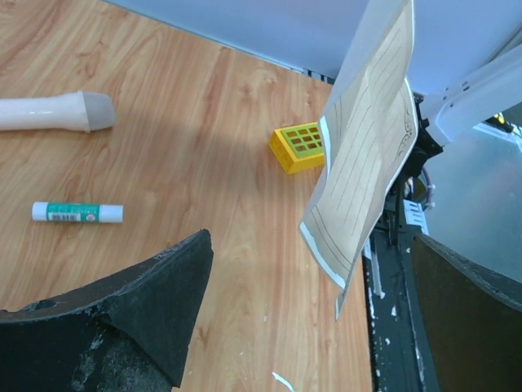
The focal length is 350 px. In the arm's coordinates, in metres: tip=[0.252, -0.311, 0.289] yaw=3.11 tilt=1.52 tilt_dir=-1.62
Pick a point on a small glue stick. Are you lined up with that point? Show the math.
Small glue stick: pixel (46, 211)
Spot straight below the gripper: (214, 365)
Offset right in the image ≈ -0.195 m
Offset up in the image ≈ 0.125 m
Image right, in the arm's axes = (cos(yaw), sin(yaw)) = (cos(3.11), sin(3.11)) = (-1.000, 0.032)
Image up, in the arm's axes = (-sin(yaw), cos(yaw)) = (-0.032, -1.000)
Move = offset right × image right + offset up × image up = -0.195 × (-1.000, 0.032) + 0.125 × (-0.032, -1.000) = (0.191, -0.131) m
New position = tip + move = (0.252, -0.311) + (0.191, -0.131) = (0.443, -0.442) m
Distance to move = √(0.191² + (-0.131)²) = 0.232 m
Lined up (within 0.02 m)? 0.232 ≥ 0.02, so no
